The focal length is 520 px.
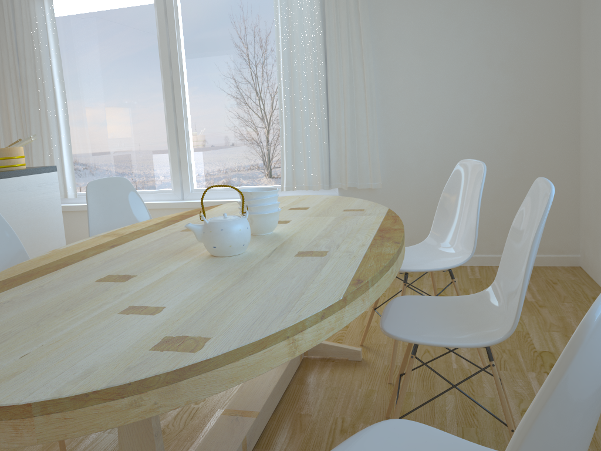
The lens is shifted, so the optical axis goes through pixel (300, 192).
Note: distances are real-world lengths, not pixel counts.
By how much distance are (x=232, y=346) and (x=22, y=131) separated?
14.6 ft

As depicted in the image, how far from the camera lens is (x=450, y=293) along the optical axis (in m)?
3.26

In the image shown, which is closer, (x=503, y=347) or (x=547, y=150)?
(x=503, y=347)

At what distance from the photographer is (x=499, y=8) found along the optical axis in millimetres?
3580

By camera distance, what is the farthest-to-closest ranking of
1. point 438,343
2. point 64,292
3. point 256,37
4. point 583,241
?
point 256,37 > point 583,241 > point 438,343 > point 64,292

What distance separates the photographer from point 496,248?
3.80m

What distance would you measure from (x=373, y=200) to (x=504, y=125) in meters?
1.07

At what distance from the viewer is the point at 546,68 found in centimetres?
356

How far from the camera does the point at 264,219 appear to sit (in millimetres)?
1791

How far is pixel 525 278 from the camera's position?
137cm

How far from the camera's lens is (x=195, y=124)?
14.3 feet

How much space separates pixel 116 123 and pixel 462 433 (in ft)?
12.4

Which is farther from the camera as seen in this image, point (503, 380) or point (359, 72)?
point (359, 72)

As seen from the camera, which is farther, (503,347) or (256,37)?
(256,37)

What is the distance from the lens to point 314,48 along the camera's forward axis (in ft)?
12.6

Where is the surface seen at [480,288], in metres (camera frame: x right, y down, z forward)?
(1.15, 0.61, 3.33)

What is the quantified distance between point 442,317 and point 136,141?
138 inches

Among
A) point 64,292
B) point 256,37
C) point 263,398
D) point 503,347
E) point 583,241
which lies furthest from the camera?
point 256,37

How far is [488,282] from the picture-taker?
3448mm

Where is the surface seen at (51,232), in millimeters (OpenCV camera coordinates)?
(-1615, 257, 3375)

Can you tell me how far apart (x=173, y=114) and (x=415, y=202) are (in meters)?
2.11

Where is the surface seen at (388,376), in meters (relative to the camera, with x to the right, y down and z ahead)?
(0.37, 0.78, 2.20)

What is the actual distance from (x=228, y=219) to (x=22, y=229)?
7.12 ft
